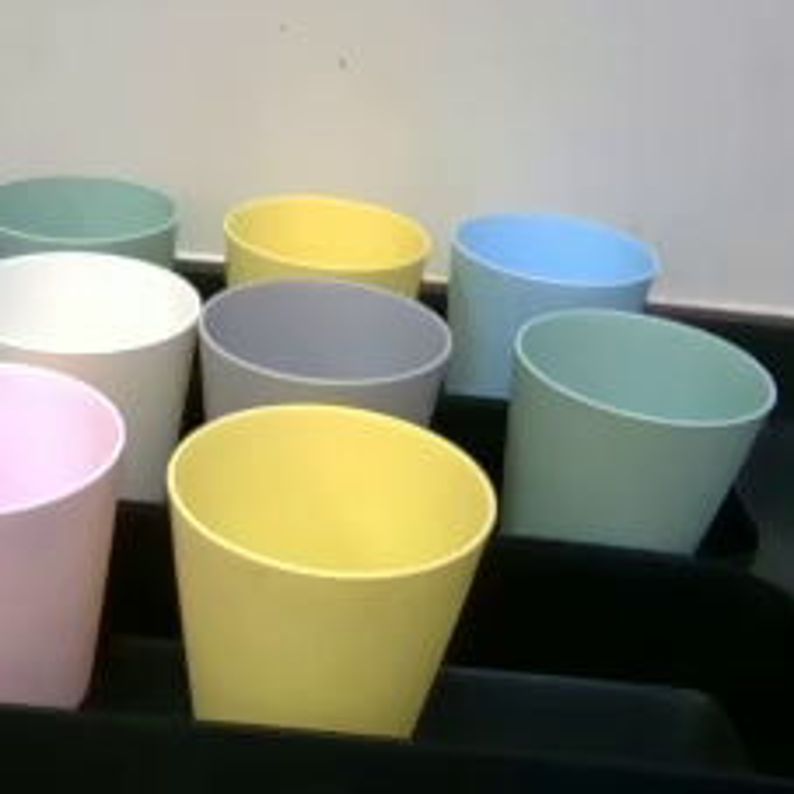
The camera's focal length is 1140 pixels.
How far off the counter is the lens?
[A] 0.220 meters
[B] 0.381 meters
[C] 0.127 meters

[A]

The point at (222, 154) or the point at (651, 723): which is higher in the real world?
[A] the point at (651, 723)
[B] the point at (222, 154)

[B]

